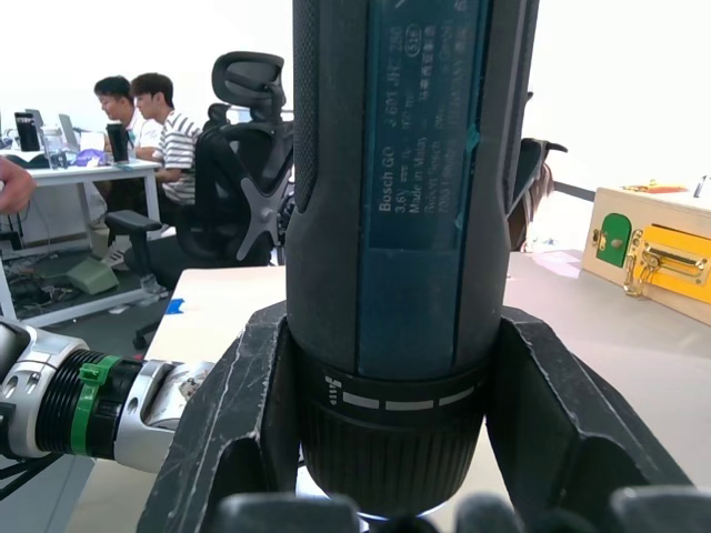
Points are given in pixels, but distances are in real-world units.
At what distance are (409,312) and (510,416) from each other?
0.027 meters

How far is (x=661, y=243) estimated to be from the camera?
21.88 inches

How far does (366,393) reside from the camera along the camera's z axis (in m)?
0.068

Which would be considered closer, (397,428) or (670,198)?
(397,428)

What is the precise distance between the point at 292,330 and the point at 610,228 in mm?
671

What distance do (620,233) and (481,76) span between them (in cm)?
65.8

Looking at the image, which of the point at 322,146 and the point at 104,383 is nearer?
the point at 322,146

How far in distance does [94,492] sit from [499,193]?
0.326m

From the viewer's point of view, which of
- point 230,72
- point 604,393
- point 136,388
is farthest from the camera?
point 230,72

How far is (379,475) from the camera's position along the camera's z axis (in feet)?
0.247

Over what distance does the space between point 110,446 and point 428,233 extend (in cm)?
25.0

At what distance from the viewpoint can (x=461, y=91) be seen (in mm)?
57

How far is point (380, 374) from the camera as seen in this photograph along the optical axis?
0.219 ft

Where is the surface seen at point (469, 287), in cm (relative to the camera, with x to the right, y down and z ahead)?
(1.6, 0.4, 6.5)

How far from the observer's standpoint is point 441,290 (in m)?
0.063

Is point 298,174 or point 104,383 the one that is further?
point 104,383

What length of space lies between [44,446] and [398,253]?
0.273 meters

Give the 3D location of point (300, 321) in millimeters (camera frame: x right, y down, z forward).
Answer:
(-9, 10, 71)

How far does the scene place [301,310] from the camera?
0.070 metres

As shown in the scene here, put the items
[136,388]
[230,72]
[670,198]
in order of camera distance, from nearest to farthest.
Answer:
[136,388] < [670,198] < [230,72]

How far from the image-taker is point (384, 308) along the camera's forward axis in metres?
0.064

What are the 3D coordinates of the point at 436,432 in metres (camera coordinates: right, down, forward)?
(0.013, 0.028, 0.072)

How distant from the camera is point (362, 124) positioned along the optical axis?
0.058m
